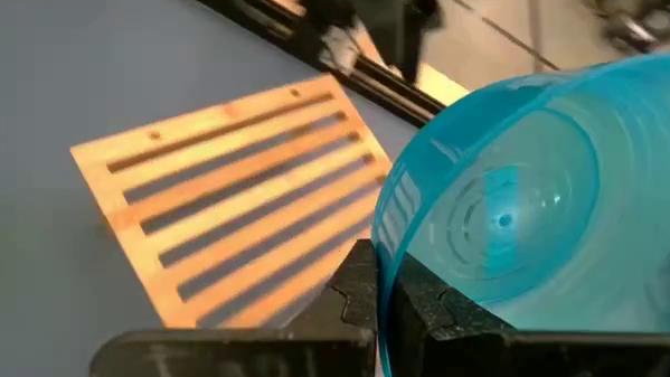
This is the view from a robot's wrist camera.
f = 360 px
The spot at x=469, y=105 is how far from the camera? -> 10 cm or so.
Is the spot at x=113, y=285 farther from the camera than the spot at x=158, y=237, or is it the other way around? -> The farther one is the spot at x=113, y=285.
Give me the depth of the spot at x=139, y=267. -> I'd estimate 25 cm.
